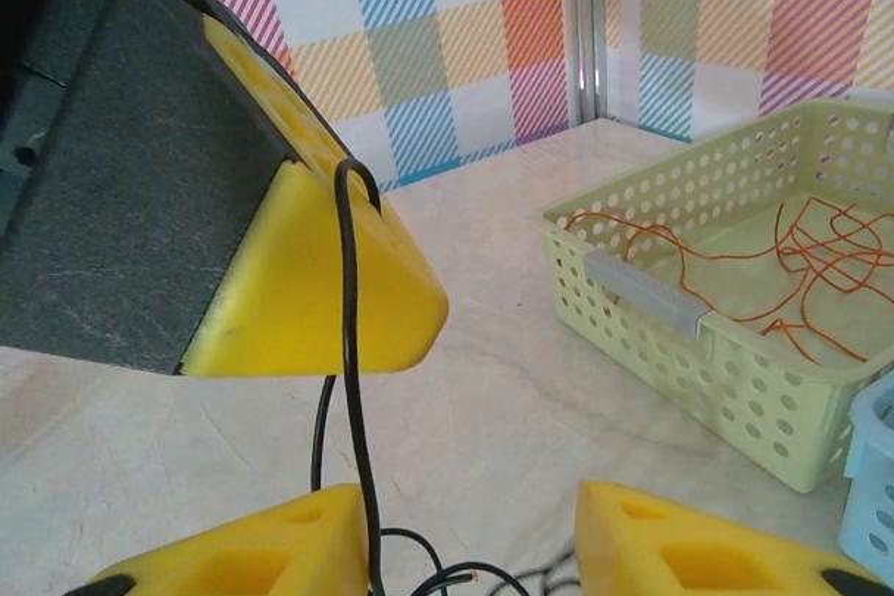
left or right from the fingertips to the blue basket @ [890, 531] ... Right
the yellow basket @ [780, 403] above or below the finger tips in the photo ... Above
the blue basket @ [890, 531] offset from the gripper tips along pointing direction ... 8.6 cm
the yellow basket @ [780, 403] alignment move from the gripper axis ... 13.6 cm to the right, 8.1 cm down
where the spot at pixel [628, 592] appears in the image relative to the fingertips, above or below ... Below
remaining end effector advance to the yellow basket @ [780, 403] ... 13.7 cm
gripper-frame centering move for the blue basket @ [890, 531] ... 15.7 cm to the right, 10.1 cm down
